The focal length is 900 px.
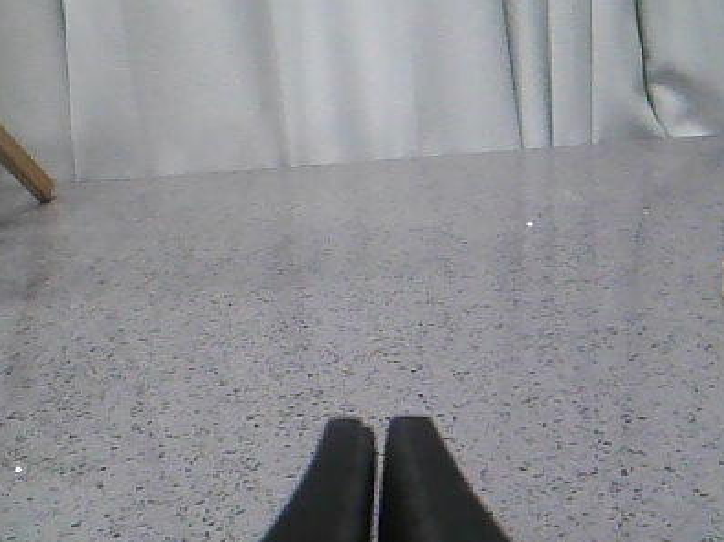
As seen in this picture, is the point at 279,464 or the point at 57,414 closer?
the point at 279,464

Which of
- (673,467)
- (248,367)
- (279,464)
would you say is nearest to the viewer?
(673,467)

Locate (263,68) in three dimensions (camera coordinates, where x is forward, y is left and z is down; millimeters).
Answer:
(718, 79, -162)

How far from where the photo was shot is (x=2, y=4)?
69.4cm

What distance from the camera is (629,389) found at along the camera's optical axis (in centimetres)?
34.5

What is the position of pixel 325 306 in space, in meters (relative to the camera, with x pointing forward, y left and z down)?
(0.449, 0.018, 0.018)

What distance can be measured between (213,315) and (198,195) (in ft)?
0.788

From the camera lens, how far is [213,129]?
730 mm

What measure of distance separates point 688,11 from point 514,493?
20.93 inches

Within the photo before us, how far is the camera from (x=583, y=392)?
1.134 ft

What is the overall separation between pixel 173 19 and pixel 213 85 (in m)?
0.058

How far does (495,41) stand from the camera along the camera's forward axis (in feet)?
2.346

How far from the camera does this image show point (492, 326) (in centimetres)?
40.8

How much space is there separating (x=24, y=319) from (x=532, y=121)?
44.2cm

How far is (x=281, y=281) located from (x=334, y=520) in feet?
1.329

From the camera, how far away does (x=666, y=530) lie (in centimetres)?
26.7

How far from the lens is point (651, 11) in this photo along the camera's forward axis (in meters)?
0.711

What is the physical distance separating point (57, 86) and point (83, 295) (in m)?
0.288

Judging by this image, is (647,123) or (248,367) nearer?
(248,367)

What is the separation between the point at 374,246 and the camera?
52.8 cm

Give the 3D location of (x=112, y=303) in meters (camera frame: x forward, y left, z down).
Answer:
(0.482, 0.131, 0.017)

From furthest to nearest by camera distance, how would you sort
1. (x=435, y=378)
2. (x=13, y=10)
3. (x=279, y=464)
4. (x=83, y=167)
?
(x=83, y=167) → (x=13, y=10) → (x=435, y=378) → (x=279, y=464)

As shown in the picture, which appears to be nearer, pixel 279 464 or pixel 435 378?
pixel 279 464
